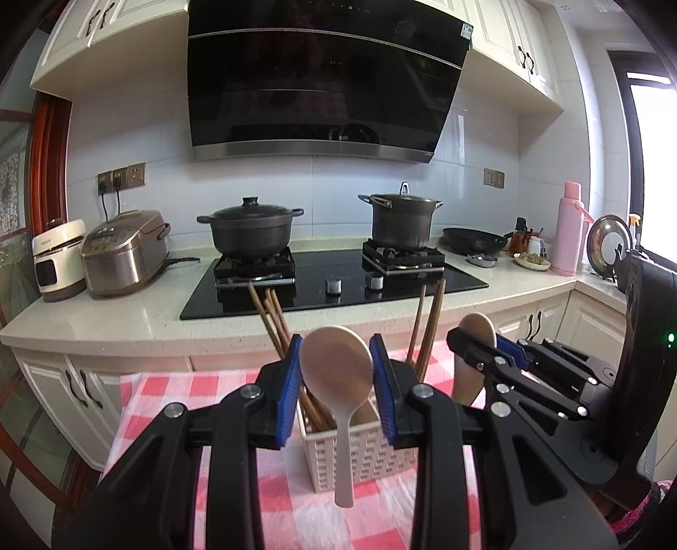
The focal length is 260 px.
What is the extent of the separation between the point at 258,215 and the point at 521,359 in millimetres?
604

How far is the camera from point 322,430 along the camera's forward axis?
24.5 centimetres

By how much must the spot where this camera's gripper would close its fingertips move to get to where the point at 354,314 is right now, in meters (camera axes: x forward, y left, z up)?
(0.392, -0.034, -0.038)

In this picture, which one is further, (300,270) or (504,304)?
(300,270)

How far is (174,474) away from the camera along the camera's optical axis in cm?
4.2

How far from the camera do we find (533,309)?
0.710 m

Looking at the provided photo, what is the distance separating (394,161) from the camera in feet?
3.306

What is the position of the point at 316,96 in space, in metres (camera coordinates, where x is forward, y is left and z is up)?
(0.674, 0.065, 0.570)

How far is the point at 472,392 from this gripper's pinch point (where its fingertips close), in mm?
107

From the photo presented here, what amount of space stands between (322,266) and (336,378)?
0.687 metres

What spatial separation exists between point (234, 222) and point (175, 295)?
247 mm

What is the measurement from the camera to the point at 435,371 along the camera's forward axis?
19.06 inches

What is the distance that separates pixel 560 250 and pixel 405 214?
0.737 m

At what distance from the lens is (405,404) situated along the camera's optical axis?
0.075 m

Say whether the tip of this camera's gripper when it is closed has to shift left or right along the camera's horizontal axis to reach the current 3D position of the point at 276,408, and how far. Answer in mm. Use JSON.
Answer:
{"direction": "left", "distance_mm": 19}

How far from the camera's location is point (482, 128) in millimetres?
1047

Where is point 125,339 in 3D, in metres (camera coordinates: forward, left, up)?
(0.382, 0.421, -0.120)

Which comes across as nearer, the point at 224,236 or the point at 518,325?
the point at 224,236

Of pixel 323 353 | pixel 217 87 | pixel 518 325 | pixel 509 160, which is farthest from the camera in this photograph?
pixel 509 160

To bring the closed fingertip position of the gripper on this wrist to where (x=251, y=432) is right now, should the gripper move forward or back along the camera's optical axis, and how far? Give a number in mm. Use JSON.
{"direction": "back", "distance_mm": 67}

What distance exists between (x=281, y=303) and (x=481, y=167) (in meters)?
1.213

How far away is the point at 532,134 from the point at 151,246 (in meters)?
1.853

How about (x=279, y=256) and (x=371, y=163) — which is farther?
(x=371, y=163)

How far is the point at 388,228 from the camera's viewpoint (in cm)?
74.8

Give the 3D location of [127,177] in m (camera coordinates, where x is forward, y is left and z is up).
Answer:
(0.723, 0.831, 0.401)

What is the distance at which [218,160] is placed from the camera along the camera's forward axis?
830 mm

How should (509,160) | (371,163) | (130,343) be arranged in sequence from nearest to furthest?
1. (130,343)
2. (371,163)
3. (509,160)
